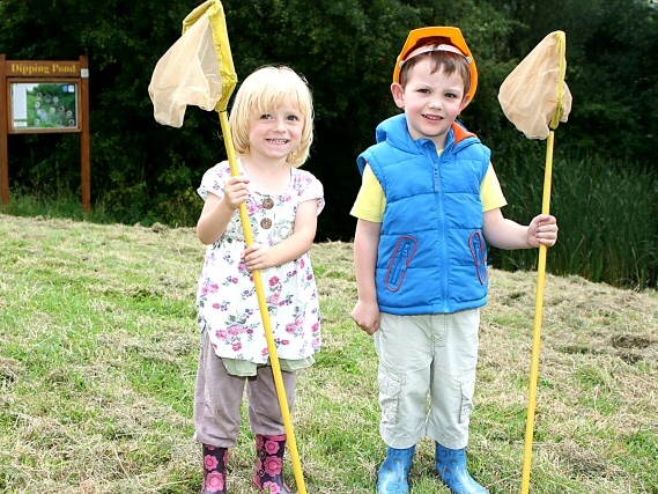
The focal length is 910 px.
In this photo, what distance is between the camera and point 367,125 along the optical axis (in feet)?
41.1

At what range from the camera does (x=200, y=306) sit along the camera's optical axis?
269cm

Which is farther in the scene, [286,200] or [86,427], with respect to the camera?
[86,427]

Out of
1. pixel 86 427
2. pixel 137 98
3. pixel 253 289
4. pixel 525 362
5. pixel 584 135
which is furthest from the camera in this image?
pixel 584 135

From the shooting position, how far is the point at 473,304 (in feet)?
9.14

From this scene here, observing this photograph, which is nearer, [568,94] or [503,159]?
[568,94]

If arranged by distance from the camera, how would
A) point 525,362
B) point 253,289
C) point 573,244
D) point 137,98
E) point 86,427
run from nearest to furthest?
1. point 253,289
2. point 86,427
3. point 525,362
4. point 573,244
5. point 137,98

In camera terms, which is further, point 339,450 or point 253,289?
point 339,450

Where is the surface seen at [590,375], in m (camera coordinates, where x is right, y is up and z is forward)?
(1.21, -0.59, 4.19)

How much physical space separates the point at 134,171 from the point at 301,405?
8830mm

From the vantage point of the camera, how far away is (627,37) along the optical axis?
14.2 m

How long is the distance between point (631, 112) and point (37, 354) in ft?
38.9

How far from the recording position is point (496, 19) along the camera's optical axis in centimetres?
1202

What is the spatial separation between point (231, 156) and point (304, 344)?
626 millimetres

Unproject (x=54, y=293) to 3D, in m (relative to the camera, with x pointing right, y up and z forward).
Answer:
(-1.48, -0.25, 4.88)

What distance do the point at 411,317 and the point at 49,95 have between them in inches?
333

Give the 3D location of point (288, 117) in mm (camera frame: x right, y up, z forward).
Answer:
(-120, 383, 2680)

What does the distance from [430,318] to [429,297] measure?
0.32 feet

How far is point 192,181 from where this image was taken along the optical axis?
1182 centimetres

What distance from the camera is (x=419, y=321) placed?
2.80 metres

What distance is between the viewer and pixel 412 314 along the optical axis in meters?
2.74

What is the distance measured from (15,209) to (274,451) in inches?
308

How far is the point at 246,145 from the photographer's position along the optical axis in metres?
2.72
